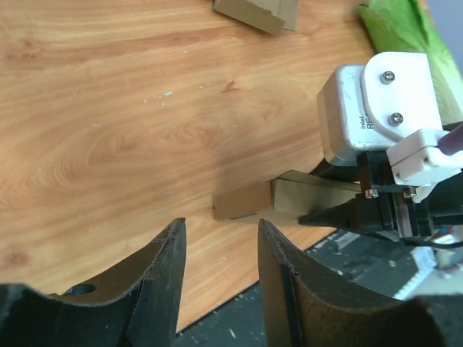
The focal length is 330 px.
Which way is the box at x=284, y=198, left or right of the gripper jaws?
right
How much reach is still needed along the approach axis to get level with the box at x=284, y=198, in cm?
7.6
